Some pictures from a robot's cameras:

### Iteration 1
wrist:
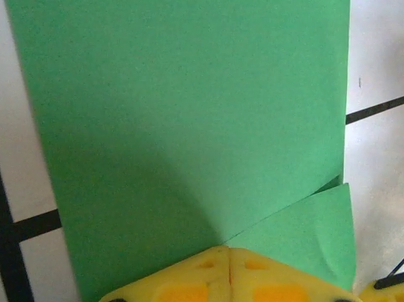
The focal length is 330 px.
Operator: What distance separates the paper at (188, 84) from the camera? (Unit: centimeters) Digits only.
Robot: 7.8
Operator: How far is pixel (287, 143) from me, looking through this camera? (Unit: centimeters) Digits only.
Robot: 10.5

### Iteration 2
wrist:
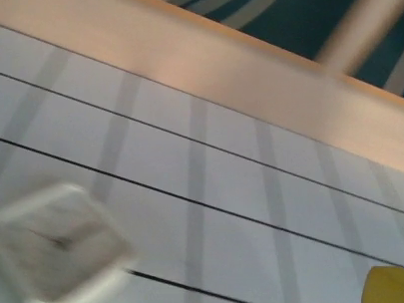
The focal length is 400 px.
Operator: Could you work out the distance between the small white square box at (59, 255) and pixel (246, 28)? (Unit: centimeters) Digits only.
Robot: 36.6
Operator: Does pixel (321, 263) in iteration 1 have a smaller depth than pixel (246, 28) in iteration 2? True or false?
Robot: true
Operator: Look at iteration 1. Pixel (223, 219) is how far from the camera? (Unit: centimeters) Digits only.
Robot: 9.3
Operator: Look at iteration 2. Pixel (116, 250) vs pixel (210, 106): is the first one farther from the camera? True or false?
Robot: false
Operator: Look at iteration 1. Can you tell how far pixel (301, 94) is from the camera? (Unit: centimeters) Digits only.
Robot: 10.5
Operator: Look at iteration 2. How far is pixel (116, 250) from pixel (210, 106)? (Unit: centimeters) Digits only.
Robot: 31.7
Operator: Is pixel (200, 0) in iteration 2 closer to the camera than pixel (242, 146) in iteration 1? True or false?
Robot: false
